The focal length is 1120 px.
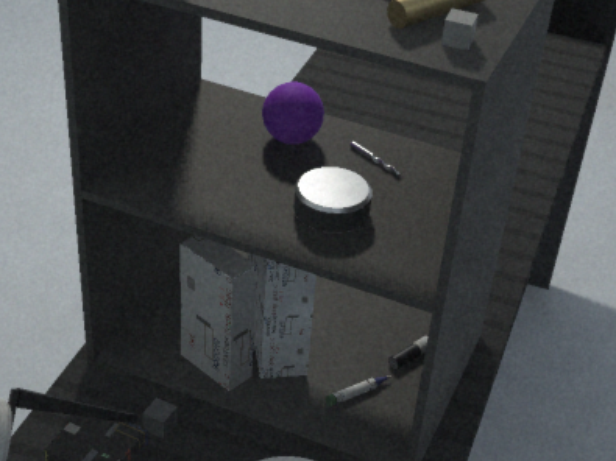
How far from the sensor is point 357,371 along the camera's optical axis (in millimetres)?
1426

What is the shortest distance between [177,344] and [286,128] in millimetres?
330

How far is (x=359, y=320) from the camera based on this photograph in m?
1.504

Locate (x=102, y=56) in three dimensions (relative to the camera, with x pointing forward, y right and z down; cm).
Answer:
(121.0, -22.0, -18.6)

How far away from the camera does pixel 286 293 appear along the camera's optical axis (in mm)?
1324

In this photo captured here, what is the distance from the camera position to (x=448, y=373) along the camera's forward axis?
131.6 centimetres

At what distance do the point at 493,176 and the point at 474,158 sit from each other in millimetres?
152

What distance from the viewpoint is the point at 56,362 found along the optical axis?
2304 millimetres

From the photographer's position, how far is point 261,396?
4.530ft

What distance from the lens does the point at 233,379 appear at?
1.376 m

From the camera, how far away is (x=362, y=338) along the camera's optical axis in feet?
4.841

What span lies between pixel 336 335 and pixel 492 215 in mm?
315

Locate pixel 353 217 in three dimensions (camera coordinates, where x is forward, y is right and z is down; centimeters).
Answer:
(120.9, 4.9, -1.4)

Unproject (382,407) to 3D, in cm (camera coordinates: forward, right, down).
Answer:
(137.9, 9.2, 21.8)

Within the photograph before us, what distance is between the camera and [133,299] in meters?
1.470
